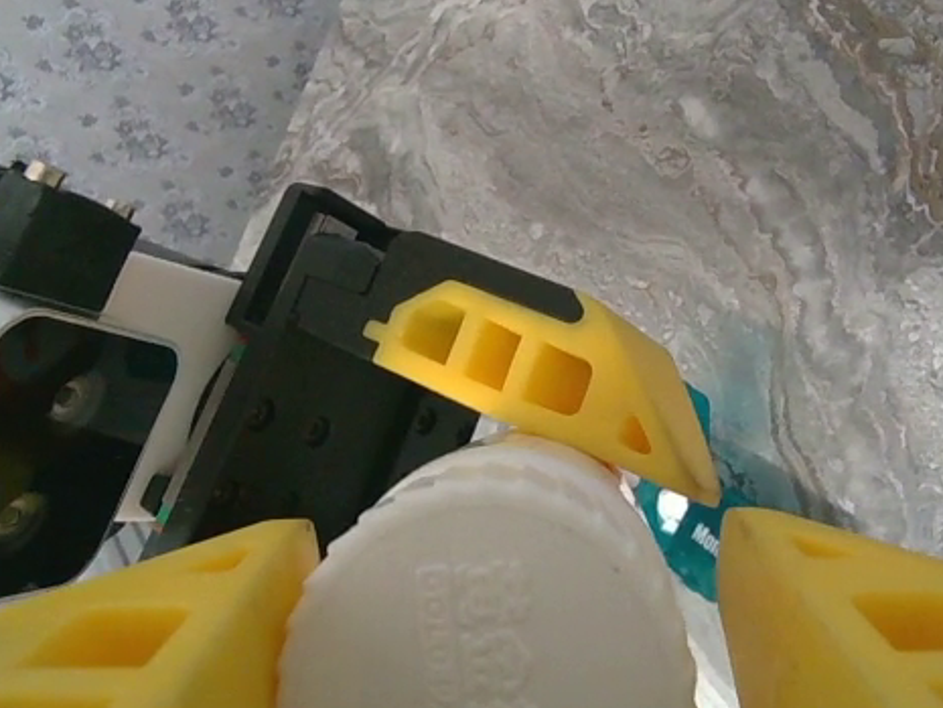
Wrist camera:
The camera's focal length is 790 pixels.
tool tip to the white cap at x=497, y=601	1.7 cm
